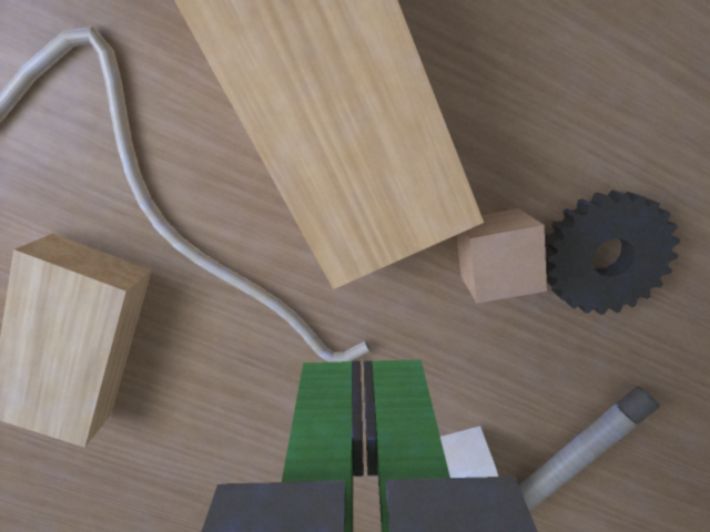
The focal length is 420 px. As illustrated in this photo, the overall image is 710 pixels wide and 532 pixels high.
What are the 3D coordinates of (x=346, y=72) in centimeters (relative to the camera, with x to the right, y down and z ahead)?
(-0.2, -5.7, 12.4)

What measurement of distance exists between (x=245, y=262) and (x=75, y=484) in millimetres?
166

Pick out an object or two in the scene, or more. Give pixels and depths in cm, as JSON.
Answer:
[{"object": "block", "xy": [503, 256], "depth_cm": 15.2}, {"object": "gear", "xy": [631, 263], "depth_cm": 17.0}, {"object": "marker", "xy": [588, 446], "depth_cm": 20.2}]

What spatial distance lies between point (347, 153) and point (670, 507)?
261 mm

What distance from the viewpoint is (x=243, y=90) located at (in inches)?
4.94

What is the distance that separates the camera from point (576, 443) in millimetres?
206

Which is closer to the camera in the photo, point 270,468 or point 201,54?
point 201,54

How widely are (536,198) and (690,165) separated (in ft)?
0.196

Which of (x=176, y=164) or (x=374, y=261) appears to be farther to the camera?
(x=176, y=164)

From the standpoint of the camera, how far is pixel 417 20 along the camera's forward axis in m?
0.148

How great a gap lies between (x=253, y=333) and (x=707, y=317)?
20.5 cm

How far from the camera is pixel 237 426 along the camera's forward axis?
0.698 feet

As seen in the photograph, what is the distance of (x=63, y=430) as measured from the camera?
0.187 m

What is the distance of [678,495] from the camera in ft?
0.743

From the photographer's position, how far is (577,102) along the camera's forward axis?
0.157m

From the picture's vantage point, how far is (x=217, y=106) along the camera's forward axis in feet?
0.521

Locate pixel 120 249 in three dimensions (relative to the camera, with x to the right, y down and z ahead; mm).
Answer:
(-100, -7, 180)

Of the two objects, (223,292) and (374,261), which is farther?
(223,292)
